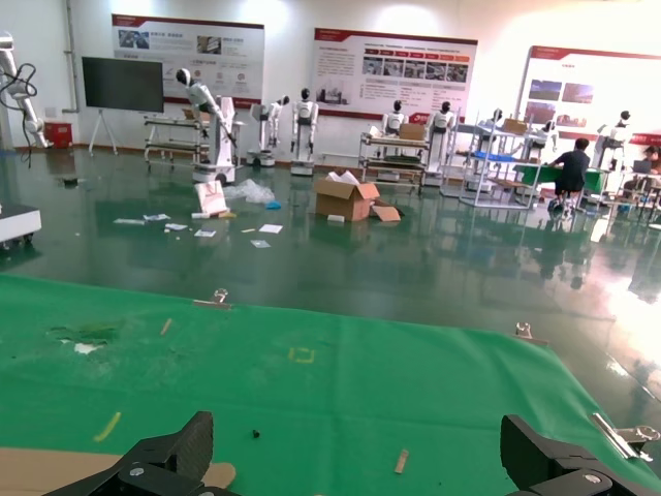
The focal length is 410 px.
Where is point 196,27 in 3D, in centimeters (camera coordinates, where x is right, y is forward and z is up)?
(-230.6, 680.1, 378.8)

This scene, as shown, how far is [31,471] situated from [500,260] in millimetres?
3959

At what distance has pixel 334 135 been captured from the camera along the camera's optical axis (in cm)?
711.1

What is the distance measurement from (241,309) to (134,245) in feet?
9.00

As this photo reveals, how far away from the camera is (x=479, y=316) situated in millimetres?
2723

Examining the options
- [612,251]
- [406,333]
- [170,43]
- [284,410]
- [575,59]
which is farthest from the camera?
[170,43]

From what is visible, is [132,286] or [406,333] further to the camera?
[132,286]

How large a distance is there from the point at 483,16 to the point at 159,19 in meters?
5.35

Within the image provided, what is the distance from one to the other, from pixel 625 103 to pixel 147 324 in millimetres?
7911

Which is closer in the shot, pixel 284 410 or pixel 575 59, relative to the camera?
pixel 284 410

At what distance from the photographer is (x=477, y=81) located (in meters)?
6.57

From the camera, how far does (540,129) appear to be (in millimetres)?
5931

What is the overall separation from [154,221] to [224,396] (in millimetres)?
3605

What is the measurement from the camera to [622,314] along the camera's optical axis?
3080mm

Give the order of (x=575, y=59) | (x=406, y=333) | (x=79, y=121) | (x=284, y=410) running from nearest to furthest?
(x=284, y=410), (x=406, y=333), (x=575, y=59), (x=79, y=121)

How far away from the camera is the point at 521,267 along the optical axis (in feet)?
12.42

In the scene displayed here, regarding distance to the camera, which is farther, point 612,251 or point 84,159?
point 84,159

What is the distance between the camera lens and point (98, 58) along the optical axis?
23.211 feet

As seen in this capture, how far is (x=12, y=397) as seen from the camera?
1.609 feet

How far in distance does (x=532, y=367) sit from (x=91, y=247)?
3.17 meters

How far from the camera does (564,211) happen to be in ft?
20.02

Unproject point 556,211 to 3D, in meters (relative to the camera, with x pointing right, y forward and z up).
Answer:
(3.448, 6.203, 0.608)

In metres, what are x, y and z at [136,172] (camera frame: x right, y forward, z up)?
(-2.872, 5.901, 1.153)
